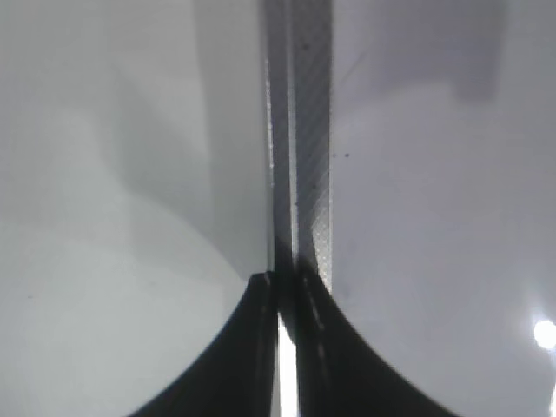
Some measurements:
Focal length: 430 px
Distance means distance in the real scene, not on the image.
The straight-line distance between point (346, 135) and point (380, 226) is 28 mm.
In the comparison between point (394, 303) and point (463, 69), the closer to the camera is point (463, 69).
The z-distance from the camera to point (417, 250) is 125 mm.
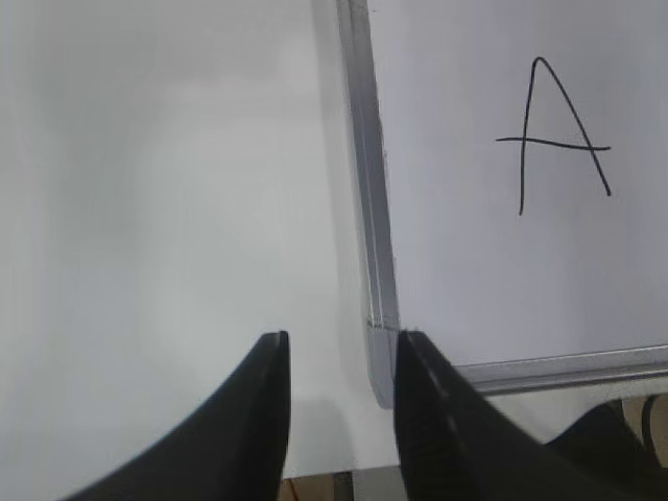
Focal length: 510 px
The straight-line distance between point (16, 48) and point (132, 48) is 64 mm.
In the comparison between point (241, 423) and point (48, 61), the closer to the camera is point (241, 423).
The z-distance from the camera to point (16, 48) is 291 mm.
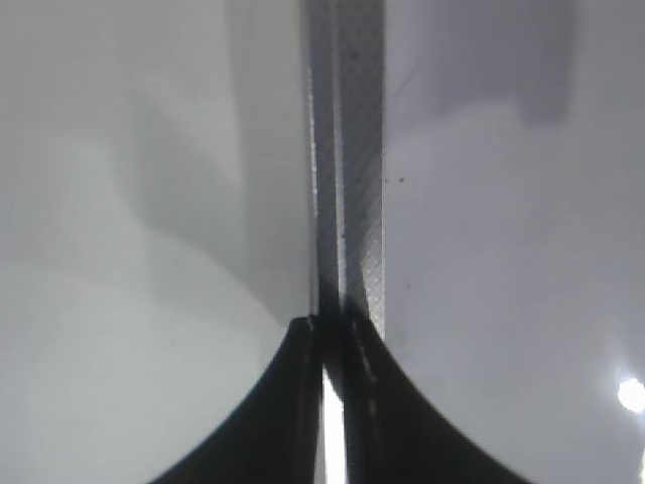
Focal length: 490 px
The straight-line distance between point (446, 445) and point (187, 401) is 78 mm.
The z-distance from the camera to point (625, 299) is 126 mm.
